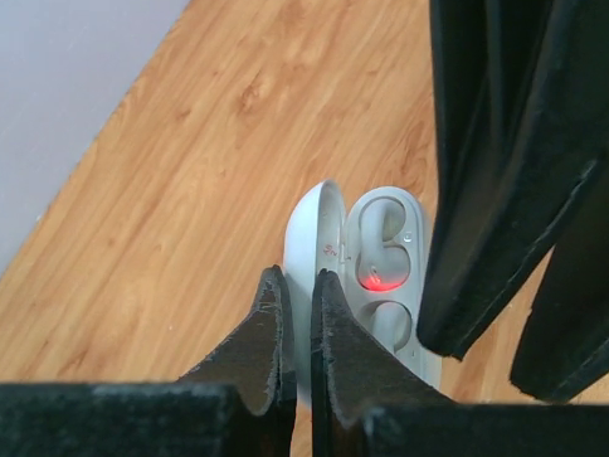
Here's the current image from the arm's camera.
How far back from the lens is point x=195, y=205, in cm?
50.4
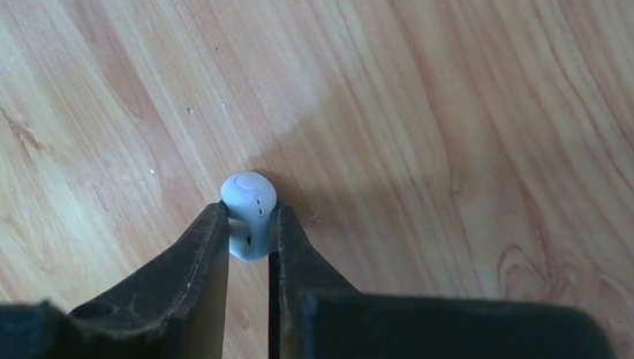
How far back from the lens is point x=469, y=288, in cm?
14.3
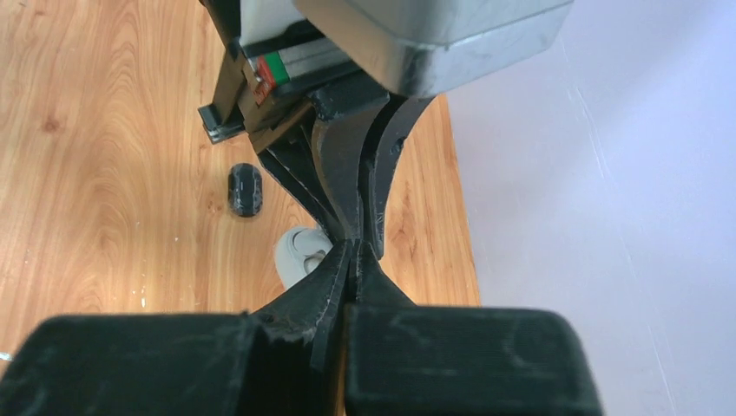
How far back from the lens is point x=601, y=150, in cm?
49.2
